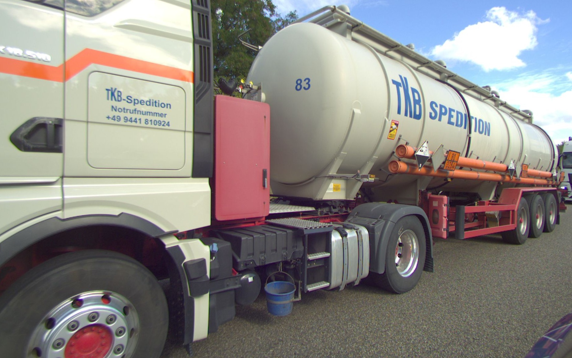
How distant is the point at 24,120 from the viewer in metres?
1.77

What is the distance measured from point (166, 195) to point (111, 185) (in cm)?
34

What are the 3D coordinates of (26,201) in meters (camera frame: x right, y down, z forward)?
(-1.38, 0.11, 1.76)

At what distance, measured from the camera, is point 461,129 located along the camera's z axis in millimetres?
5599

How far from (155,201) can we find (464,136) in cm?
544

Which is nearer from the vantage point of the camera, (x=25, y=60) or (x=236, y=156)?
(x=25, y=60)

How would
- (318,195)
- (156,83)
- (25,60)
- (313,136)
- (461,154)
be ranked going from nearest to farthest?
(25,60), (156,83), (313,136), (318,195), (461,154)

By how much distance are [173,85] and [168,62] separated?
0.15 metres

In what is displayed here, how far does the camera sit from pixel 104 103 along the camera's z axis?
79.5 inches

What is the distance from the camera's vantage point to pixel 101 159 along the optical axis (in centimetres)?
201

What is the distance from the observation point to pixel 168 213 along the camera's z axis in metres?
3.92

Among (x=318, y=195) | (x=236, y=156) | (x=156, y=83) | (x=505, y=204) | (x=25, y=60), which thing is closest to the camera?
(x=25, y=60)

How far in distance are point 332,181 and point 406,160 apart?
55.1 inches

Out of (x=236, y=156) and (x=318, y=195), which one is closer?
(x=236, y=156)

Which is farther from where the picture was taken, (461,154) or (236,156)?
(461,154)

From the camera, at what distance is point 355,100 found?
3823 millimetres

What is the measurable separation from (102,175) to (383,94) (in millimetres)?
3370

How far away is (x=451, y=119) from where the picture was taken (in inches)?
212

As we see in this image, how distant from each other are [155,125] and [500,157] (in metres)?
7.18

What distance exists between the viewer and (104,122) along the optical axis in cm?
202

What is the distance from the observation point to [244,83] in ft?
10.6

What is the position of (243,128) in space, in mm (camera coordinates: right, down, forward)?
(-390, -440, 3008)

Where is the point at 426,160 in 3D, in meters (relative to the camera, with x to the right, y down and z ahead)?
(1.93, -0.25, 4.47)
